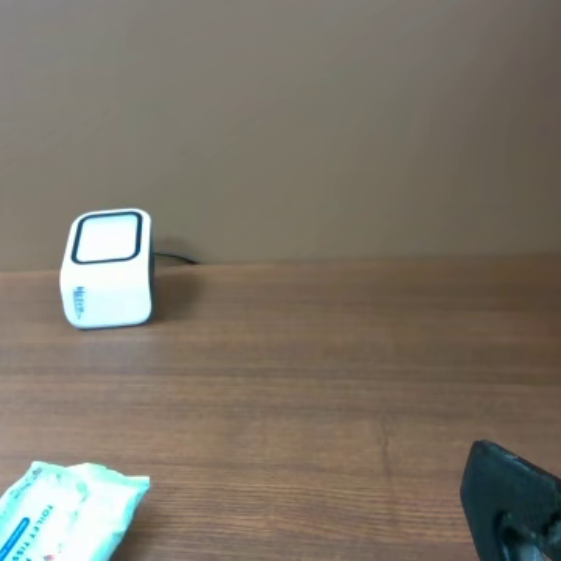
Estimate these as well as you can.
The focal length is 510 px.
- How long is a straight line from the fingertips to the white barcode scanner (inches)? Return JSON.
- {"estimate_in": 17.0}
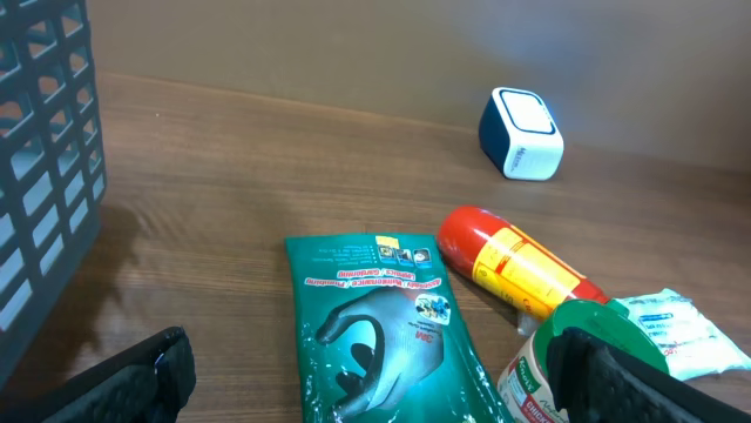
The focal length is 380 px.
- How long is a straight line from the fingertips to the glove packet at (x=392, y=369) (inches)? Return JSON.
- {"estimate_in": 6.5}
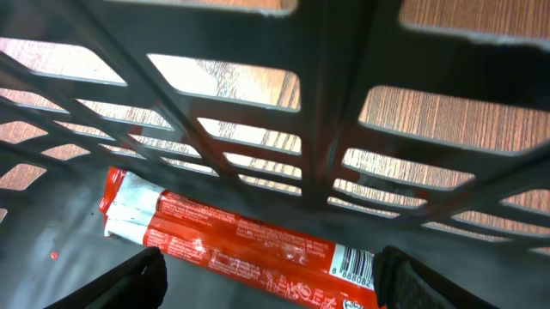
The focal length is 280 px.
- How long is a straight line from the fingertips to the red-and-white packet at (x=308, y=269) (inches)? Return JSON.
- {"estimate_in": 1.1}
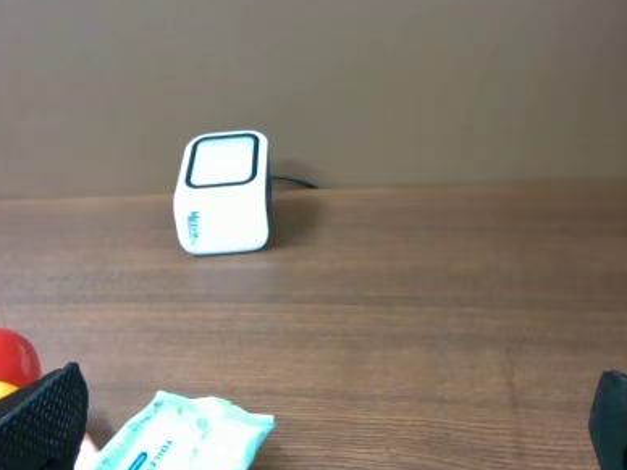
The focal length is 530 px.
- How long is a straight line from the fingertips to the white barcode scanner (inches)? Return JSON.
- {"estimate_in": 17.0}
